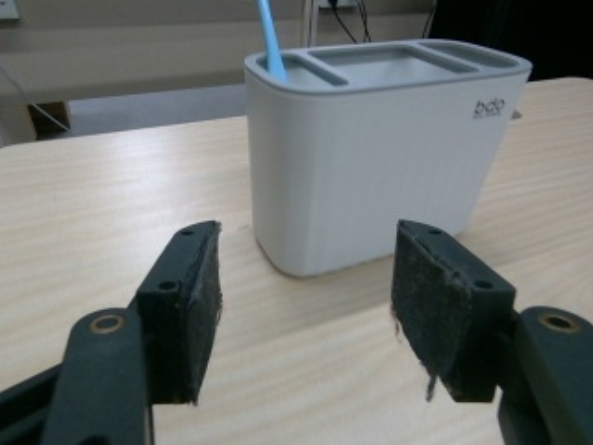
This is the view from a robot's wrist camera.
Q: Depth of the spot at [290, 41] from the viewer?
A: 1575 millimetres.
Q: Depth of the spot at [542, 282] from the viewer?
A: 246 millimetres.
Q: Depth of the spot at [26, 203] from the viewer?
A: 286 millimetres.
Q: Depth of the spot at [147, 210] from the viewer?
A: 285 millimetres.
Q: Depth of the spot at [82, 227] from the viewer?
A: 266 millimetres.
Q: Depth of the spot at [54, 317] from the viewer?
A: 201 millimetres.
